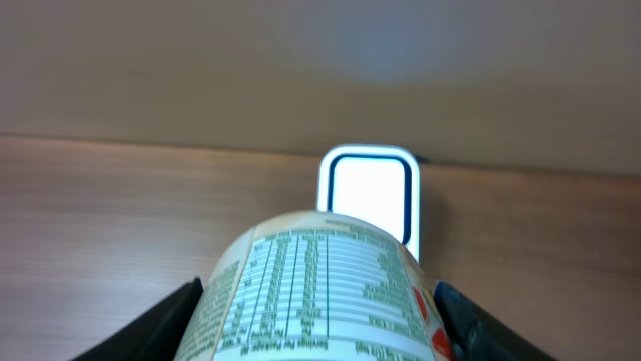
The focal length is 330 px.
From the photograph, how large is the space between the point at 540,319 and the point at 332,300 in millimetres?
330

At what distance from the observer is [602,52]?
0.23 meters

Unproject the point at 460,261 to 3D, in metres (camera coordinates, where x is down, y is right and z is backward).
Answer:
(0.084, 0.146, -0.331)

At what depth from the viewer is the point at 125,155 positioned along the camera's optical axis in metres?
0.42

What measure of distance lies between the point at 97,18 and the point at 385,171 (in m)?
0.28

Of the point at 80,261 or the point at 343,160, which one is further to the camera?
the point at 80,261

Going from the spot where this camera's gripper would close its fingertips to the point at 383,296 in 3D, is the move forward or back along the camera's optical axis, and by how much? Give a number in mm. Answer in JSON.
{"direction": "back", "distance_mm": 24}

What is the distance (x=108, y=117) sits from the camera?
0.39 m

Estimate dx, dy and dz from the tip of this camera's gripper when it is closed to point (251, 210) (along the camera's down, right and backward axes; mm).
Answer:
(0, -75, -278)

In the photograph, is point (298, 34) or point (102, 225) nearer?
point (298, 34)

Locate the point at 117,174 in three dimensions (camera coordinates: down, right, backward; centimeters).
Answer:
(-0.6, -25.2, -40.7)

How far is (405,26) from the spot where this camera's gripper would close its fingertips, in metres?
0.21

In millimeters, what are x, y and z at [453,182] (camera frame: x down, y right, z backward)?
(3, 158, -376)

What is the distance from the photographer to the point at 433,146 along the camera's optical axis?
361mm

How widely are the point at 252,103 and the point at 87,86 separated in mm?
182

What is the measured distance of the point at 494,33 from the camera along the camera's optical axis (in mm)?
232

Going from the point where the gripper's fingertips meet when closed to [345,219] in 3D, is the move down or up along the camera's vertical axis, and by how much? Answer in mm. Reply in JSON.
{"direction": "up", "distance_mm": 24}

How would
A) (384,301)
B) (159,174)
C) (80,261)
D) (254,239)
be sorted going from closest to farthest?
(384,301) < (254,239) < (80,261) < (159,174)

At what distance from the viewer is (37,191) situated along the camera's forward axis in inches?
15.81

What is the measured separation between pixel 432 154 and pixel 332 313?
34.1 centimetres

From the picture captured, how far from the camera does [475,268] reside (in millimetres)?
327

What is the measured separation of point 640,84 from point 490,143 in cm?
11.9

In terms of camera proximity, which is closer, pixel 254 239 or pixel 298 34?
pixel 254 239

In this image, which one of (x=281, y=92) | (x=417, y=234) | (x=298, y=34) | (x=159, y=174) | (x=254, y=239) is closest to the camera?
(x=254, y=239)

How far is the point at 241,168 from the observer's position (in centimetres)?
40.1

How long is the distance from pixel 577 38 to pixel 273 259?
27.1 centimetres

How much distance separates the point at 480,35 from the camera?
0.23 metres
